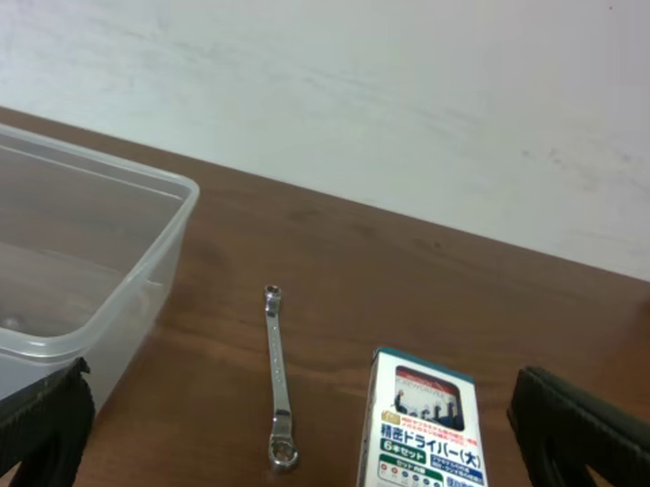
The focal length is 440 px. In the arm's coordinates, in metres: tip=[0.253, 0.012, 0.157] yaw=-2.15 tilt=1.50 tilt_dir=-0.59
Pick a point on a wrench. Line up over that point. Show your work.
Wrench: pixel (281, 446)
Going straight down, the gripper lands: below the picture
Gap right in the picture ~ 0.027 m
Gap up in the picture ~ 0.111 m
Picture right, in the arm's axes = (cos(yaw), sin(yaw)) = (cos(-2.15), sin(-2.15)) = (-0.547, -0.837)
Picture up, in the arm's axes = (-sin(yaw), cos(yaw)) = (0.837, -0.547)
Move = gap right * picture right + gap up * picture up = 0.027 * (-0.547, -0.837) + 0.111 * (0.837, -0.547) = (0.078, -0.083) m
Goal = tip + move = (0.253, 0.012) + (0.078, -0.083) = (0.331, -0.071) m
Distance to move = sqrt(0.078**2 + (-0.083)**2) = 0.114 m
Lined up to begin with (within 0.02 m)? 0.114 >= 0.02, so no
